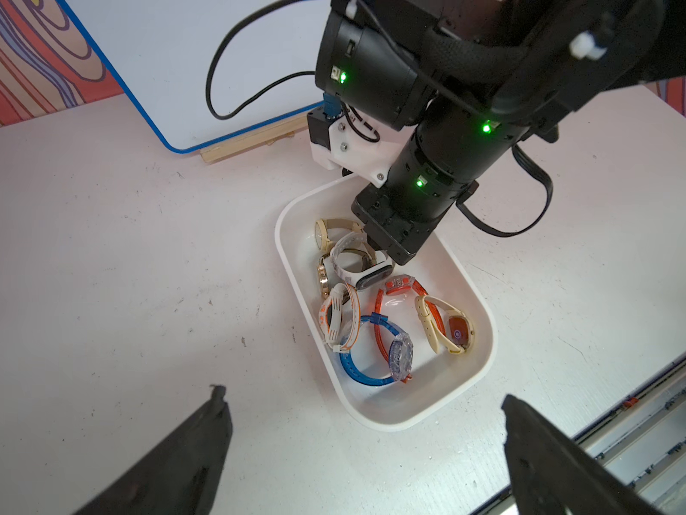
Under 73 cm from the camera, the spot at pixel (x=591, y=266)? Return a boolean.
True
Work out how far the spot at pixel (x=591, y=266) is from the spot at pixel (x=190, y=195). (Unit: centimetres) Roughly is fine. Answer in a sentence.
In the real scene, the spot at pixel (x=591, y=266) and the spot at pixel (x=190, y=195) are separated by 55 cm, point to point.
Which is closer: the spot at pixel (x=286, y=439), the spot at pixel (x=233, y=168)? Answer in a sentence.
Of the spot at pixel (x=286, y=439) and the spot at pixel (x=233, y=168), the shallower in depth is the spot at pixel (x=286, y=439).
